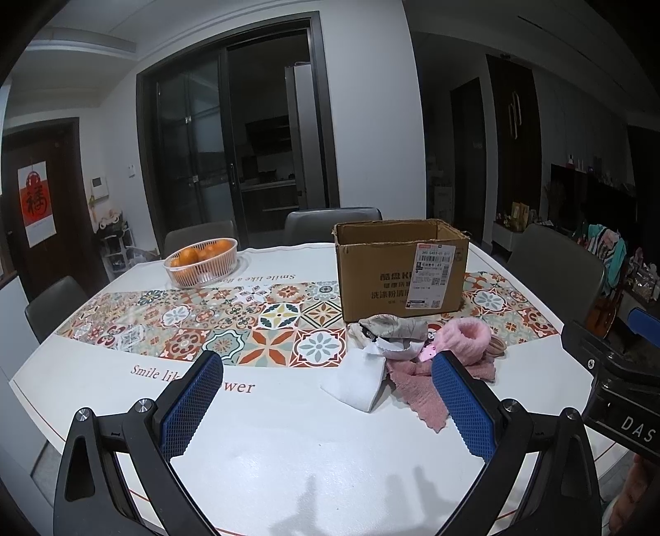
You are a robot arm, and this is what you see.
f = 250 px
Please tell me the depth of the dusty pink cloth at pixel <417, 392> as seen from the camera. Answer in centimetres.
Roughly 28.1 centimetres from the viewpoint.
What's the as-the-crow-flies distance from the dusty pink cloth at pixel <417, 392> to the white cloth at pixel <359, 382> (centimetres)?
About 7.7 centimetres.
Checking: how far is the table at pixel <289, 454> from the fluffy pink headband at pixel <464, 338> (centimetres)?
About 26.0 centimetres.
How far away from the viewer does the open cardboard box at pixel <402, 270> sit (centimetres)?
Close to 40.9 centimetres.
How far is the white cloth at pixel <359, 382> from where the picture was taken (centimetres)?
Estimated at 31.2 centimetres.
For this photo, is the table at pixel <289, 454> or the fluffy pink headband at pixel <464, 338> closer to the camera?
The table is nearer.
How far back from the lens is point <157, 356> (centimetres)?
About 40.4 centimetres from the camera.
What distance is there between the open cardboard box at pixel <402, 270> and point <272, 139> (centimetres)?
361.5 centimetres
